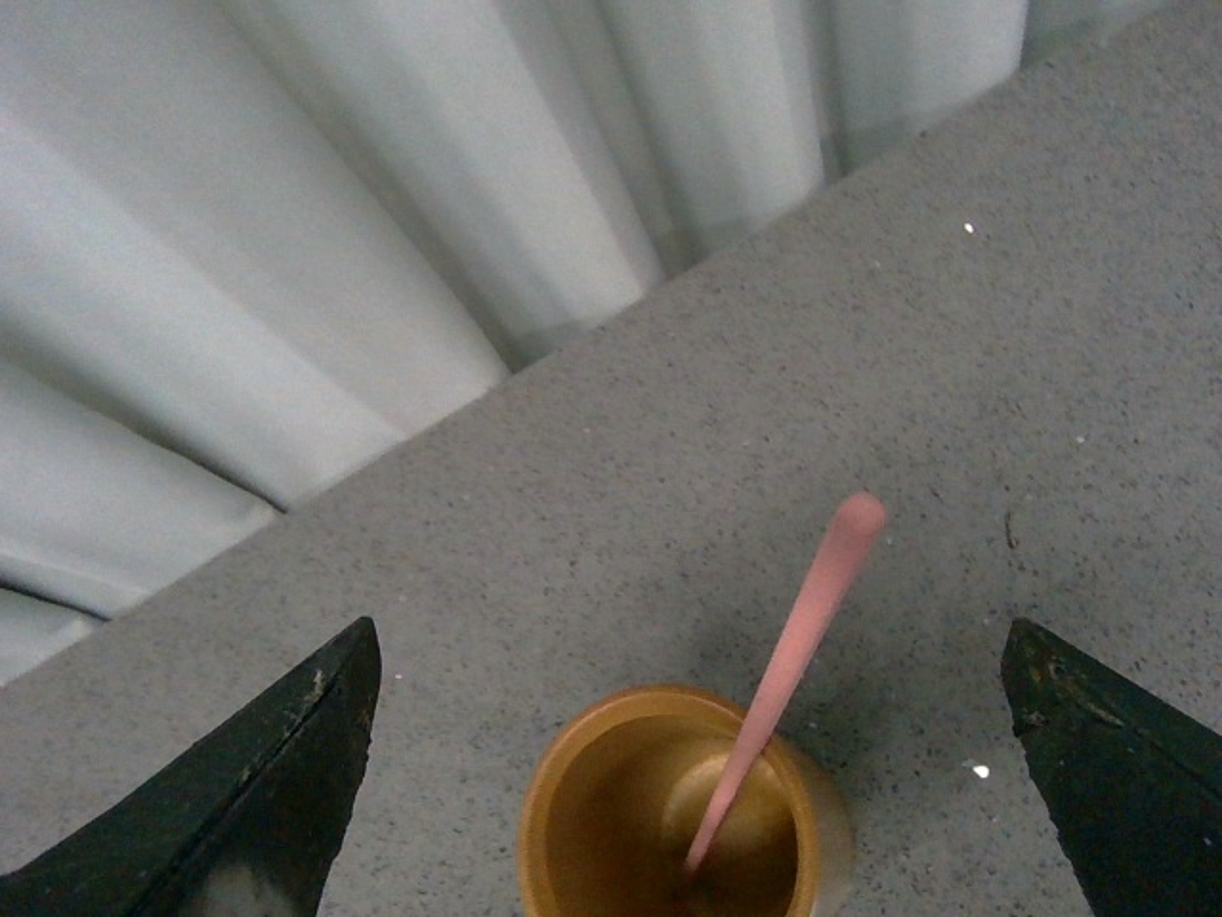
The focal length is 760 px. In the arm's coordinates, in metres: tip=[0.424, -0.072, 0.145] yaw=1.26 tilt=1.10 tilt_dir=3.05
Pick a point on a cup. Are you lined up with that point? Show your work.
Cup: pixel (625, 816)
Spot straight below the gripper: (865, 820)
Error right in the picture ≈ -0.073 m
Error up in the picture ≈ -0.004 m
Picture right, in the arm's axes = (cos(yaw), sin(yaw)) = (cos(1.26), sin(1.26)) = (0.306, 0.952)
Picture up, in the arm's axes = (-sin(yaw), cos(yaw)) = (-0.952, 0.306)
Move = error right × picture right + error up × picture up = -0.073 × (0.306, 0.952) + (-0.004) × (-0.952, 0.306) = (-0.019, -0.071) m
Goal = tip + move = (0.424, -0.072) + (-0.019, -0.071) = (0.405, -0.143) m
Length of the move = √((-0.019)² + (-0.071)²) = 0.073 m
Lined up (within 0.02 m)? 0.073 ≥ 0.02, so no
